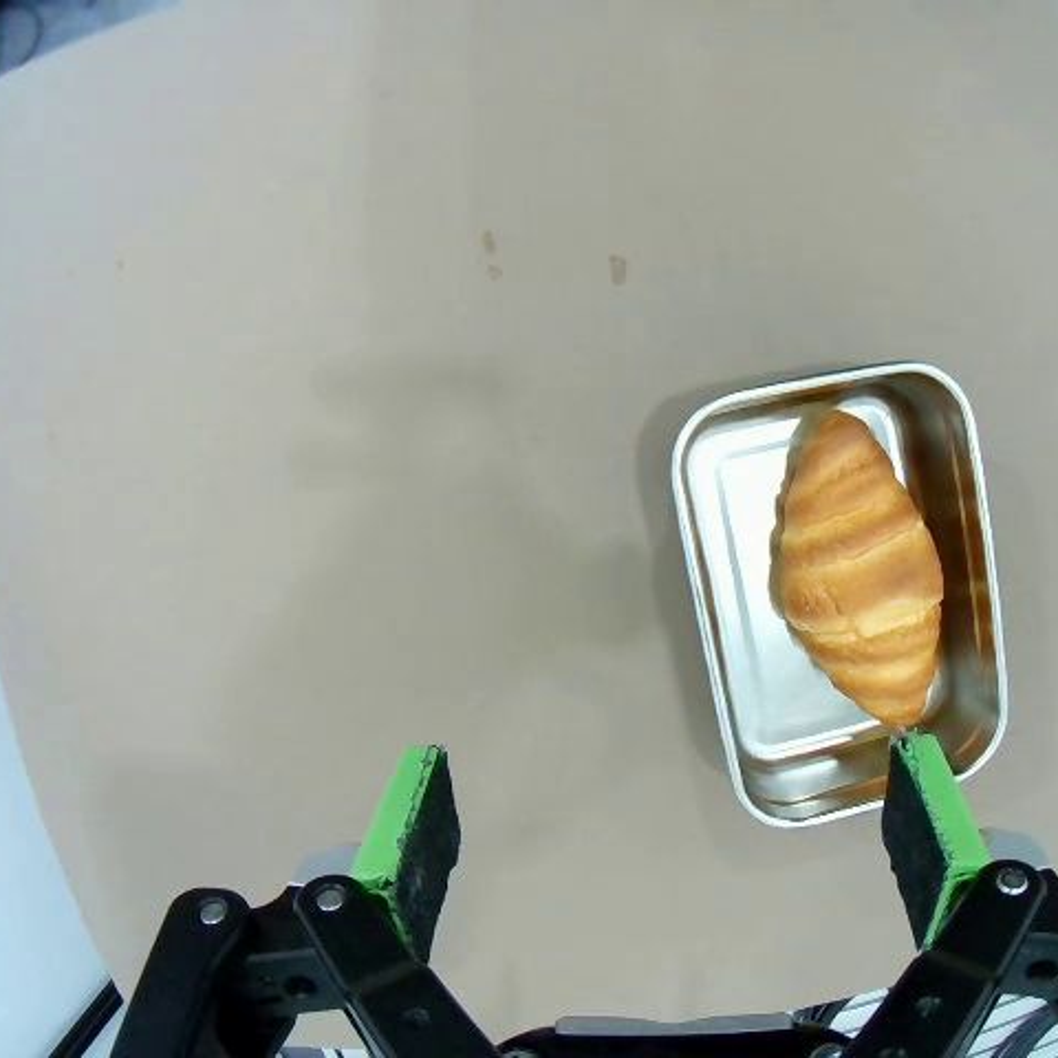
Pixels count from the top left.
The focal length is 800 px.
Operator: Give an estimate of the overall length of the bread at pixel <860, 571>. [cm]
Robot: ~11.3 cm
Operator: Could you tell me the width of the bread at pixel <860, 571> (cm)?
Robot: ~7.0 cm
